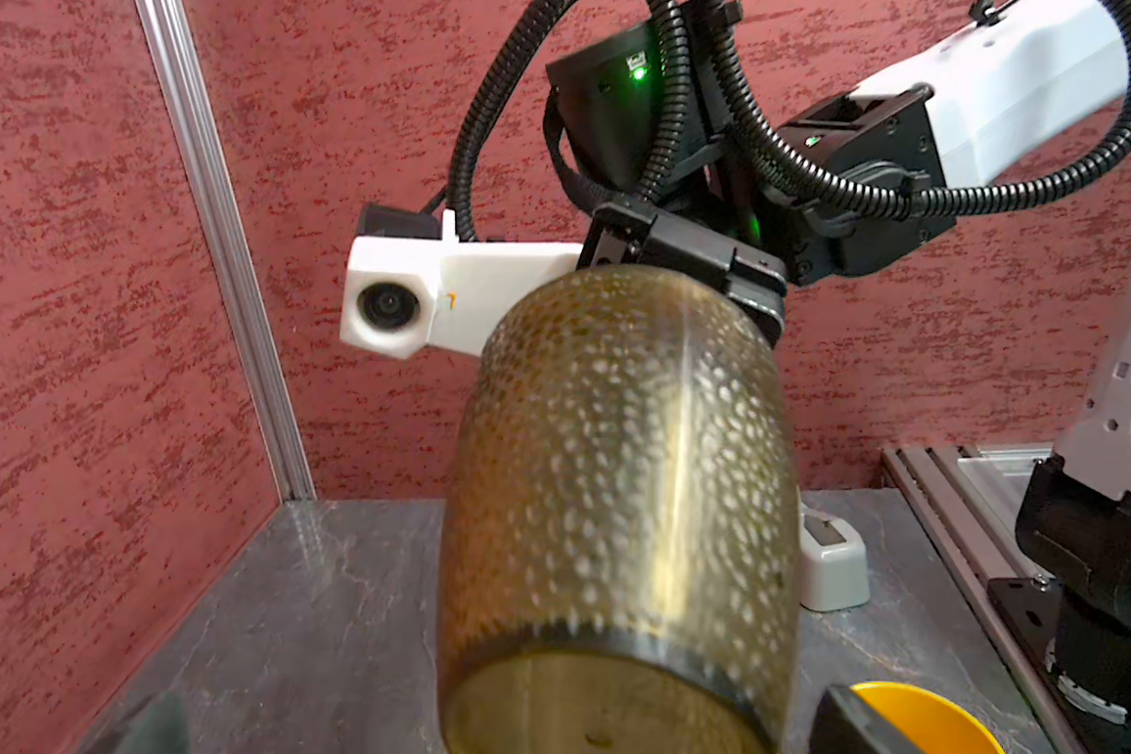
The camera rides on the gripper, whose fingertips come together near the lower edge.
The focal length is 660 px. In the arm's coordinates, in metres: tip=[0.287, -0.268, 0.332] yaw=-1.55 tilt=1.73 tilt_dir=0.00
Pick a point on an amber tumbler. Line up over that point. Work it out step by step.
Amber tumbler: pixel (617, 547)
Spot straight below the gripper: (497, 722)
Gap right in the image ≈ 0.020 m
Gap up in the image ≈ 0.005 m
Image right, in the arm's axes = (cos(yaw), sin(yaw)) = (cos(-1.55), sin(-1.55)) = (0.021, -1.000)
Image up, in the arm's axes = (-sin(yaw), cos(yaw)) = (1.000, 0.021)
Move = gap right × image right + gap up × image up = 0.020 × (0.021, -1.000) + 0.005 × (1.000, 0.021) = (0.005, -0.020) m
New position = tip + move = (0.287, -0.268) + (0.005, -0.020) = (0.292, -0.288) m
Length of the move = √(0.005² + (-0.020)²) = 0.021 m
Lined up already (within 0.02 m)? 0.021 ≥ 0.02, so no
